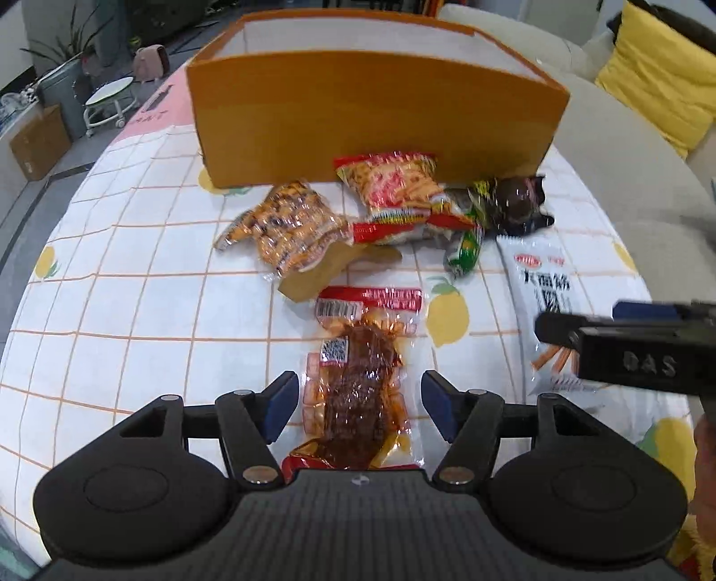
Q: So how far away from us is the point at (467, 281) in this picture? Use cm.
A: about 22.1 cm
Q: The point at (553, 45) from the point at (467, 281), distance? Use cm.
A: about 113.7 cm
Q: the depth at the point at (185, 95)? Use cm.
A: about 36.0 cm
Q: please estimate depth for the point at (268, 187)
Use cm.
A: about 25.6 cm
Q: What is the depth value of the point at (314, 409)? Use cm.
A: about 14.6 cm
Q: How far into the scene is the point at (551, 289), counting from the camera? Use cm.
A: about 21.2 cm
